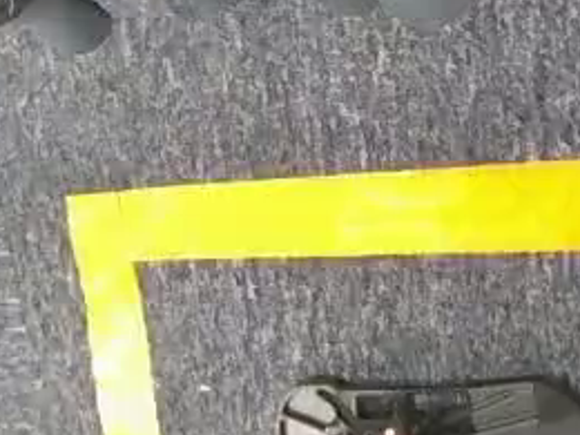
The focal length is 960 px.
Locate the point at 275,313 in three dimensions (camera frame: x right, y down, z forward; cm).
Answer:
(-1.2, 7.0, 69.3)

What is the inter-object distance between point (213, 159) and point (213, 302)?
108 mm

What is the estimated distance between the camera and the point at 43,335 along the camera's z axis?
2.594 ft

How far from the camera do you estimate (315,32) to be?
639mm

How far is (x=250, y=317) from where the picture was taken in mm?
703

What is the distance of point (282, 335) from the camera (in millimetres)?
695

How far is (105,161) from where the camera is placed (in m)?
0.728

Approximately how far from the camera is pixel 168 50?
0.688m

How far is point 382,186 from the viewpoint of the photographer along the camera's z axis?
64.1 centimetres

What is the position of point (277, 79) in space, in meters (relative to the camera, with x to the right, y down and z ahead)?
(-0.010, -0.094, 0.657)

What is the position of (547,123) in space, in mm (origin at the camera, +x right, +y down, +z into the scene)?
(155, -56, 590)

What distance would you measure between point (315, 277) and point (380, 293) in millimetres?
48

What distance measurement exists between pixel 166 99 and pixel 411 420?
11.25 inches

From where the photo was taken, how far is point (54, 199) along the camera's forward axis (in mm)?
756

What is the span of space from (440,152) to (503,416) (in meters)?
0.176

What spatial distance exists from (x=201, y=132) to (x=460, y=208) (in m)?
0.193

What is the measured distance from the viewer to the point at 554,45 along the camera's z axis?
58.0 cm
